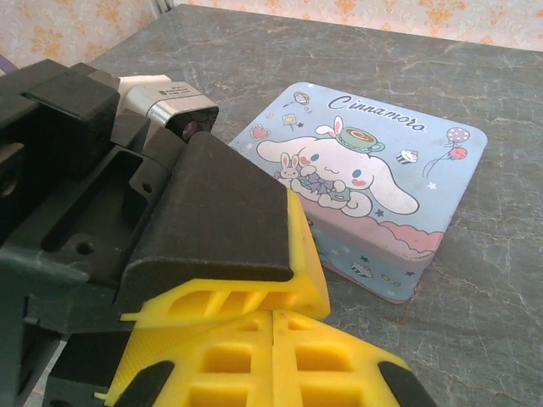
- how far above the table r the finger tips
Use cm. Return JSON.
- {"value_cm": 16.0}
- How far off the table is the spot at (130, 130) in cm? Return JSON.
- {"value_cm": 19.6}
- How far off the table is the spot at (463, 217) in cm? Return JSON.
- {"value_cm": 0.0}
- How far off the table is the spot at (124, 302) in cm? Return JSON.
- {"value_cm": 19.5}
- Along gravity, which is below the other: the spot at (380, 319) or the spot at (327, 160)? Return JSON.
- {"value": "spot at (380, 319)"}
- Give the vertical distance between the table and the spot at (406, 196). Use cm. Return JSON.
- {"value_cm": 7.5}
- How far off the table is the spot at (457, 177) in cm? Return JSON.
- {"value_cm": 7.6}
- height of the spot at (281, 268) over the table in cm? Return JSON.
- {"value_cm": 18.4}
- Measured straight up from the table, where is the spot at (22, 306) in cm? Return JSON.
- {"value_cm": 20.1}
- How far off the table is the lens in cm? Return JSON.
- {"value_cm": 25.4}
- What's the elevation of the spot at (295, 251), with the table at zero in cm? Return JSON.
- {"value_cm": 18.0}
